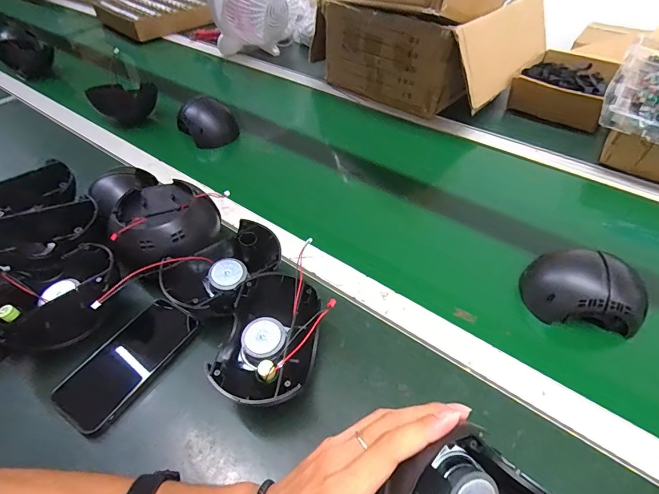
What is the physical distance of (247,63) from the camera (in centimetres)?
109.9

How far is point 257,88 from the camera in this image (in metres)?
1.143

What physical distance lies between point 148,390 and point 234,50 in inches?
37.88

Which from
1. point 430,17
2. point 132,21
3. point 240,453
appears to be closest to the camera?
point 240,453

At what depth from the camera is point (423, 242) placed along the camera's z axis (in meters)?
1.016

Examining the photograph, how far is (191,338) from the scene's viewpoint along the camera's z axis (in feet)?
1.395

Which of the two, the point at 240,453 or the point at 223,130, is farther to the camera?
the point at 223,130

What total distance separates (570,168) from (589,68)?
0.313 meters

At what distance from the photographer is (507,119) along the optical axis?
0.824 metres

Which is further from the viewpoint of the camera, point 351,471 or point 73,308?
point 73,308

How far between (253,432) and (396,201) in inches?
28.42

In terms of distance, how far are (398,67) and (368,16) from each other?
117 millimetres

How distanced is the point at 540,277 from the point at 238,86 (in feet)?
3.330

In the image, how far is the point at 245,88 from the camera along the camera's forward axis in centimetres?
114.7

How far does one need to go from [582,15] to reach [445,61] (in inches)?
61.65

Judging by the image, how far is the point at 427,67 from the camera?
0.732 meters

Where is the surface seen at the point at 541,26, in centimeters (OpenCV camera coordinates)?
(49.9, -52.1, 89.2)

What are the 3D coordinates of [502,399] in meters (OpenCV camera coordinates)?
(0.175, 0.154, 0.381)

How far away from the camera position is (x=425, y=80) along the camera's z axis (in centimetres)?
74.3

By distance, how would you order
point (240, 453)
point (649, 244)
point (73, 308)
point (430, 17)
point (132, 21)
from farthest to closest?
point (132, 21), point (649, 244), point (430, 17), point (73, 308), point (240, 453)

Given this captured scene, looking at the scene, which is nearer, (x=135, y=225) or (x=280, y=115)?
(x=135, y=225)

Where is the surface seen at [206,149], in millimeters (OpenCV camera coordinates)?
(-245, -194, 754)

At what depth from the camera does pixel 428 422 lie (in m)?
0.236
